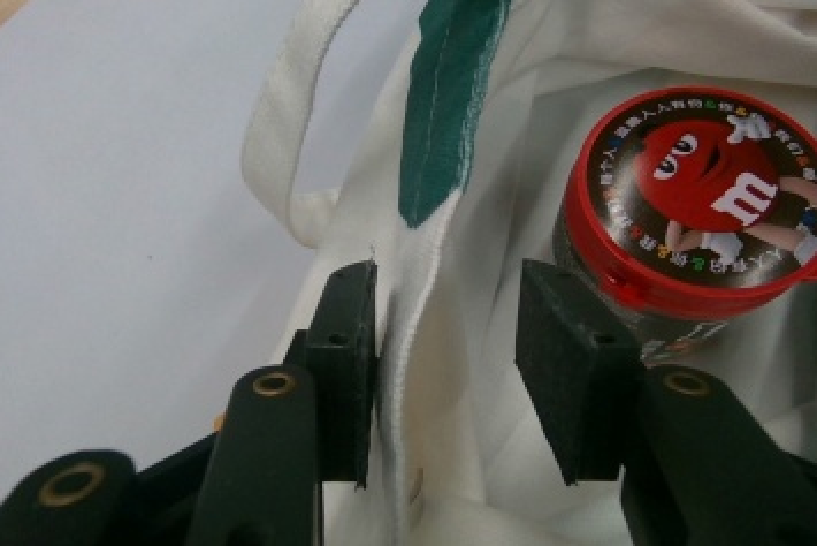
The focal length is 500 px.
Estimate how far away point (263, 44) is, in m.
0.274
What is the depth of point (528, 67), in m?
0.217
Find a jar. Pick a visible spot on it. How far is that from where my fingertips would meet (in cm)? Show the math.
Where the fingertips would meet: pixel (438, 307), depth ≈ 11.4 cm
Jar: pixel (698, 224), depth ≈ 12.1 cm
Forward = object depth − fingertip depth = 12.1 − 11.4 = 0.7 cm
Right of the fingertips ≈ 6.4 cm
Down from the fingertips ≈ -2.0 cm
Distance = √(forward² + right² + down²) = √(0.7² + 6.4² + (-2.0)²) = 6.7 cm
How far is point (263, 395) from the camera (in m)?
0.067
